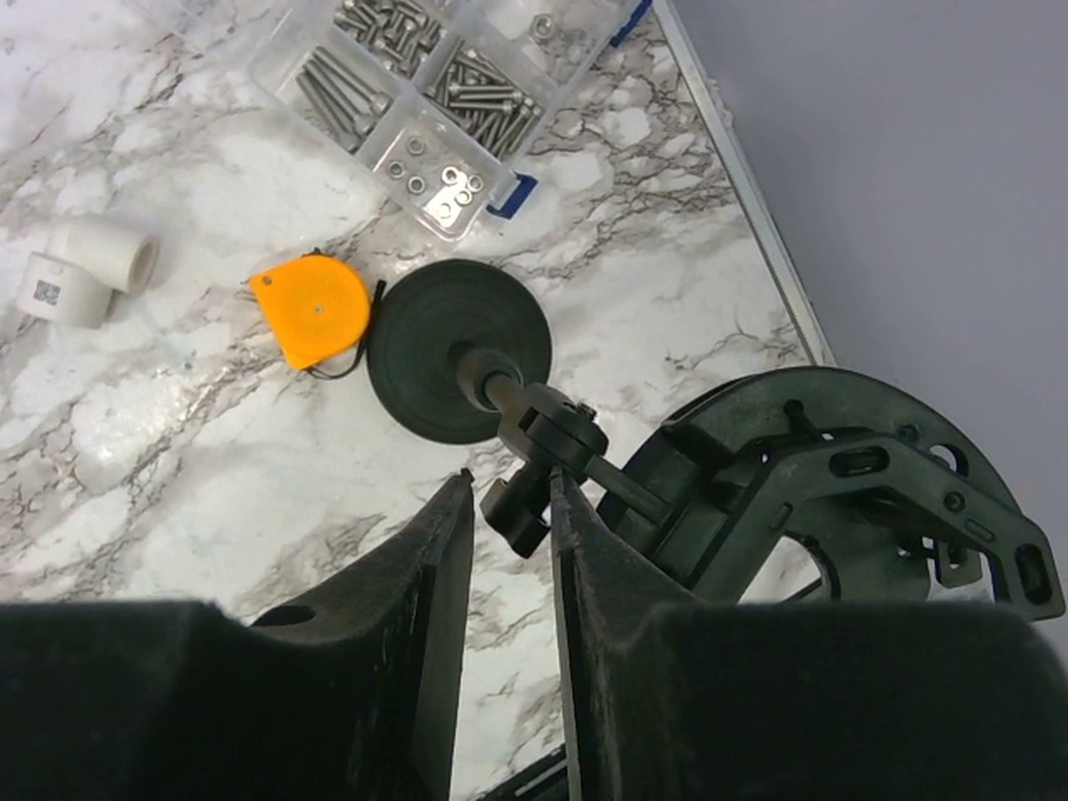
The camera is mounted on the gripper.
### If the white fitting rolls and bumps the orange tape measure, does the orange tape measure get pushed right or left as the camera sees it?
right

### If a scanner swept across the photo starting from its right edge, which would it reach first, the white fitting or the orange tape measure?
the orange tape measure

